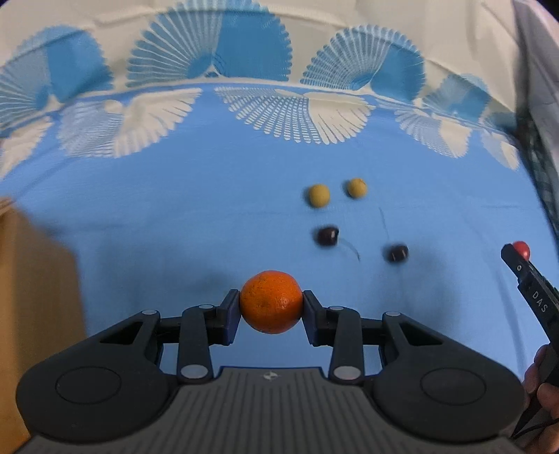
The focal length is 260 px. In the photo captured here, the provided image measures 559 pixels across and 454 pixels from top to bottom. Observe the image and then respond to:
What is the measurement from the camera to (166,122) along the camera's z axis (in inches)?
13.10

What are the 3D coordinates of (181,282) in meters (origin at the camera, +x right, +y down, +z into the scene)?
(-0.096, 0.051, 0.257)

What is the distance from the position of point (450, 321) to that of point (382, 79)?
448 mm

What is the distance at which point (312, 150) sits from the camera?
35.6 cm

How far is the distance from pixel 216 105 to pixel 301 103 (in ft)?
0.46

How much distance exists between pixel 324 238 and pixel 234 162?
0.490 ft

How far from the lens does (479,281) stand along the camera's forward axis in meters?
0.31

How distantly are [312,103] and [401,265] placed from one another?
29.3cm

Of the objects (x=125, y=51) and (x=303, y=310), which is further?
(x=125, y=51)

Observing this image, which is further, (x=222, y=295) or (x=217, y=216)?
(x=217, y=216)

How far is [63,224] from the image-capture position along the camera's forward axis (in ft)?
0.84

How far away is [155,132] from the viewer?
1.065ft

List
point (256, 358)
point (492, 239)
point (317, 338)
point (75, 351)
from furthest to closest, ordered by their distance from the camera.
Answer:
point (492, 239)
point (256, 358)
point (317, 338)
point (75, 351)

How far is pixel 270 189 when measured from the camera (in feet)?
1.04

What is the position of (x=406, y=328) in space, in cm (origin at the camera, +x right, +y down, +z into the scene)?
(5.1, 3.6, 8.4)

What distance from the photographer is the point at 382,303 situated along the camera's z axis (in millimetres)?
278

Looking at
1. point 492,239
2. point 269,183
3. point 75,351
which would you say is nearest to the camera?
point 75,351

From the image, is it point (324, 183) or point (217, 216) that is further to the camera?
point (324, 183)

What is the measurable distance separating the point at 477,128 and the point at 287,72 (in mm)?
545

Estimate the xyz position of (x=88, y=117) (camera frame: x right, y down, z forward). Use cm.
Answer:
(-30.8, -19.4, 32.2)

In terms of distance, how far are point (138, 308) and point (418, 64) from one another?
62.3 centimetres

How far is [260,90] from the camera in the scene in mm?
386

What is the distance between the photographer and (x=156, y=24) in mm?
261
